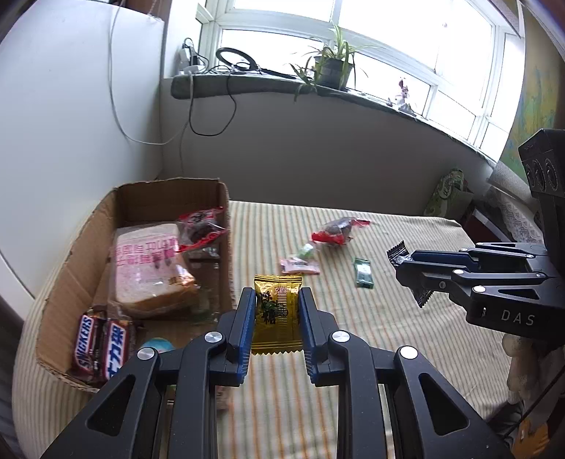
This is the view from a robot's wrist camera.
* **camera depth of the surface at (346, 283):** 26.9 cm
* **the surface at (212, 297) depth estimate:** 21.6 cm
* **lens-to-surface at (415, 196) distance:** 86.8 cm
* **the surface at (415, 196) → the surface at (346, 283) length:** 81.6 cm
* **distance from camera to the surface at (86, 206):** 29.2 cm
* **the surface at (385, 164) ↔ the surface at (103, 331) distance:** 89.8 cm
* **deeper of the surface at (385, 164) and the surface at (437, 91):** the surface at (437, 91)
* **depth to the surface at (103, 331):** 14.0 cm
